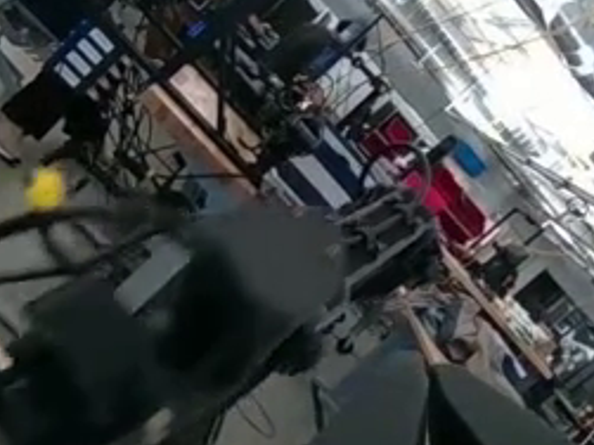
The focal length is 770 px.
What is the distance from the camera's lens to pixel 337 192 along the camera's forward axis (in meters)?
2.439

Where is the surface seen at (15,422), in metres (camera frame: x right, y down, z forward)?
(-0.107, 0.077, 0.293)

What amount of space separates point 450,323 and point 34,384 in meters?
3.002

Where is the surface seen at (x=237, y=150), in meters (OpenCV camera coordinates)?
(-0.162, -0.200, 2.177)

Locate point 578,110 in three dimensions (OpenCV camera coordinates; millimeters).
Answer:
(1934, -768, 5195)

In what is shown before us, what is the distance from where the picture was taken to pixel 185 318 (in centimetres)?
30.4

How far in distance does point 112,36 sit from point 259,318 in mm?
1845

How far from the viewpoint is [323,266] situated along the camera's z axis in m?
0.344

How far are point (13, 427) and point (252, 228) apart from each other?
0.123 metres

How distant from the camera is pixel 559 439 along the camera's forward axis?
7.5 centimetres

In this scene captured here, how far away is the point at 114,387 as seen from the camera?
289mm

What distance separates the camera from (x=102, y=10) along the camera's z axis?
202.4 centimetres

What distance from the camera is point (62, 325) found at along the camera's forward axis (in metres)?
0.302

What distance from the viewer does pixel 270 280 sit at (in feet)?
1.023

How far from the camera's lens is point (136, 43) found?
2.081 metres
